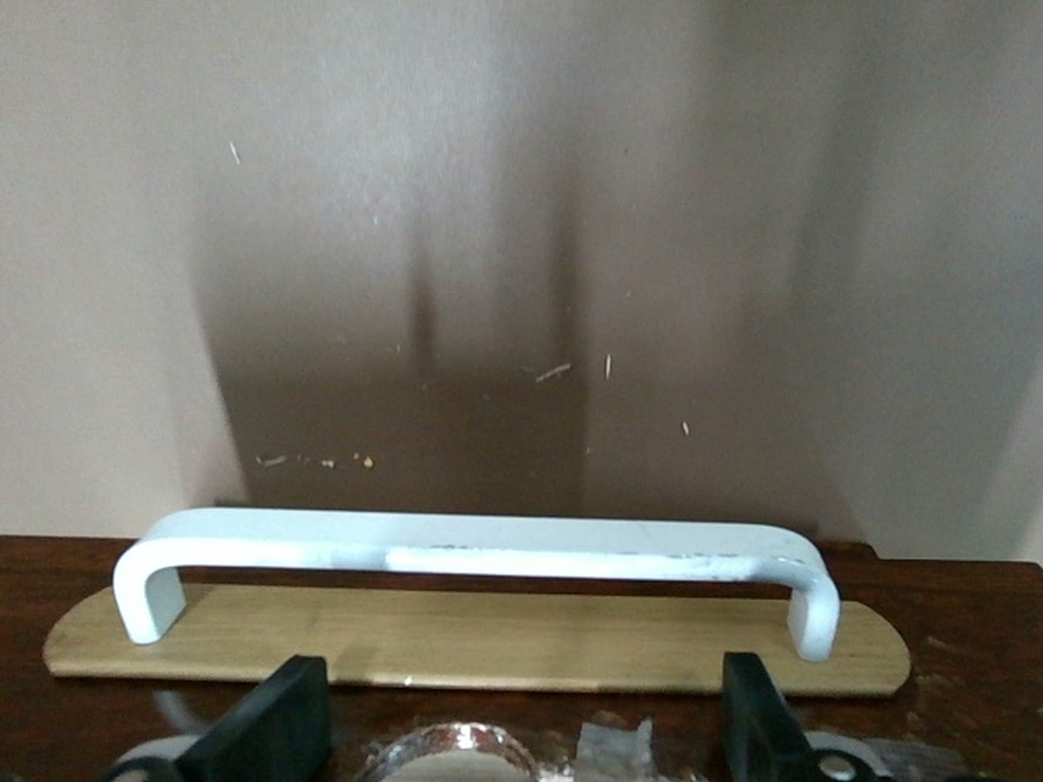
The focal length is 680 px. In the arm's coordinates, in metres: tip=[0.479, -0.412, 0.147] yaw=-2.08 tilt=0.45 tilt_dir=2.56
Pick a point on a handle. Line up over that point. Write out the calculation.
Handle: pixel (512, 546)
Where the gripper would land: (552, 374)
Gap right in the image ~ -0.005 m
Gap up in the image ~ 0.012 m, after correcting for the viewing angle (in raw pixels, the point is below the landing spot)
Image right, in the arm's axes = (cos(yaw), sin(yaw)) = (cos(-2.08), sin(-2.08)) = (-0.487, -0.873)
Image up, in the arm's axes = (-sin(yaw), cos(yaw)) = (0.873, -0.487)
Move = gap right * image right + gap up * image up = -0.005 * (-0.487, -0.873) + 0.012 * (0.873, -0.487) = (0.013, -0.001) m
Goal = tip + move = (0.479, -0.412) + (0.013, -0.001) = (0.492, -0.413) m
Distance to move = sqrt(0.013**2 + (-0.001)**2) = 0.013 m
Lined up before the move (within 0.02 m)? 0.013 < 0.02, so yes
